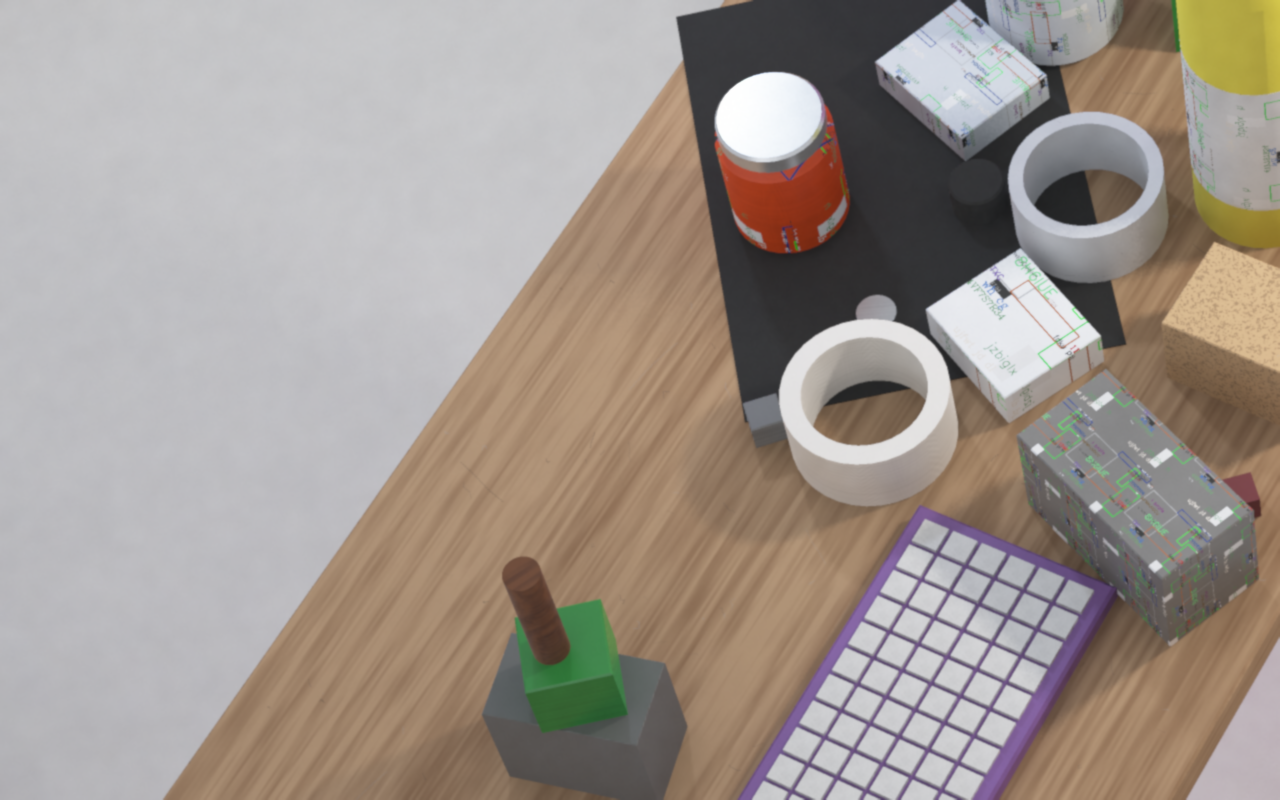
Is the box near [1015, 335] less than 1 m from the camera? True or false?
false

Farther one, the jar near [781, 163] or point [206, 287]?
point [206, 287]

Estimate the camera's range to the cube near [578, 675]. Report lengths in meters. Digits only.
2.09

What depth would a depth sensor at the camera report for point [1028, 715] in meters? Digits only.
2.15

Estimate the real-world distance between the box near [1015, 335] and the jar near [781, 163]. Report lengths in meters. Digits only.
0.17

If I'm looking through this camera, how far away is point [1220, 225] in meters? Digits only.
2.31

